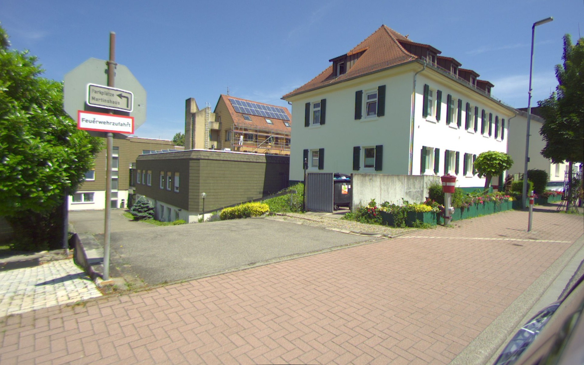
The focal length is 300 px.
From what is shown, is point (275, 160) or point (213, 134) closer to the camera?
point (275, 160)

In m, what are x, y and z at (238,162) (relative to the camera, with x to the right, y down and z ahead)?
(-4.02, -1.33, 24.69)

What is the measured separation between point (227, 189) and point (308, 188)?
43.6 feet

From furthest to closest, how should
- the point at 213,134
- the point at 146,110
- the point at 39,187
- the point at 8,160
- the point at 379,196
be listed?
the point at 213,134
the point at 379,196
the point at 39,187
the point at 8,160
the point at 146,110

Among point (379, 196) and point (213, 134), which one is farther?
point (213, 134)

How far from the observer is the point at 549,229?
27.7ft

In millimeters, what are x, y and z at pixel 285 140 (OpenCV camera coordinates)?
(-509, -6089, 50148)

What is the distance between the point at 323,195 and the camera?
11520mm

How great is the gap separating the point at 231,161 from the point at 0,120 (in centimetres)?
1794

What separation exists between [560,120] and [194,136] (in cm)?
4209

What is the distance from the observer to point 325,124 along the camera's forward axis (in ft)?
74.1

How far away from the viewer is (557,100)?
41.8 feet

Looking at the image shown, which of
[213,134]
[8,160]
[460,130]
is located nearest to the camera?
[8,160]

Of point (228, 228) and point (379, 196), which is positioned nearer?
point (228, 228)

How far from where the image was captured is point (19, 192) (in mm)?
6743

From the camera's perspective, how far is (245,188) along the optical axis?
25.2 m

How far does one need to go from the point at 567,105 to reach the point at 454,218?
8741mm

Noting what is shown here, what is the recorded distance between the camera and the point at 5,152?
21.0 feet

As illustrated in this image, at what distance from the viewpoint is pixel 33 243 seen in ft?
28.3

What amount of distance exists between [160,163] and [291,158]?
41.6 ft

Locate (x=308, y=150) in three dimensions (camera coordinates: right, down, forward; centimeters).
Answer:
(166, -220, 2398)

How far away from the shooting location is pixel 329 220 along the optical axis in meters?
9.37

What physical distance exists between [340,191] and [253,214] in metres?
3.48
